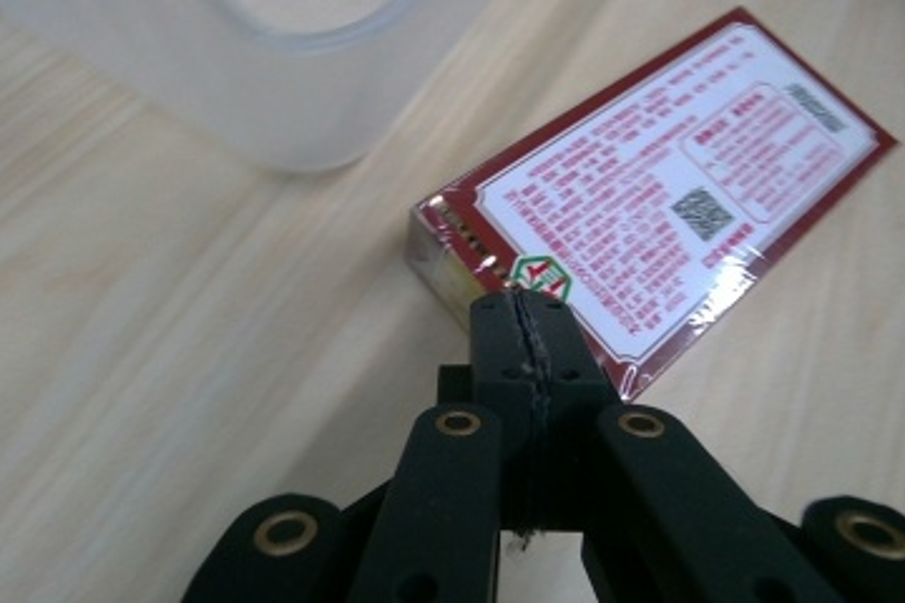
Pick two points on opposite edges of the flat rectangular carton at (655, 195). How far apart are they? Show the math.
True span ≈ 5.7 cm
Edges: (571, 110), (748, 289)
Span in pixels = sqrt((748 - 571)^2 + (289 - 110)^2) = 252 px
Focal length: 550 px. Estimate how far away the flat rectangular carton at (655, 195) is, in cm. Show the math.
Depth = focal length * true span / span in pixels = 550 * 5.7 / 252 = 12.4 cm
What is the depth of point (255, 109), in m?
0.136
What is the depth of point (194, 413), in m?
0.114
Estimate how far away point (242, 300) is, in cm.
12.4
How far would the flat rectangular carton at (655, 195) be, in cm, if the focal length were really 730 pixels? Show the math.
Depth = focal length * true span / span in pixels = 730 * 5.7 / 252 = 16.5 cm
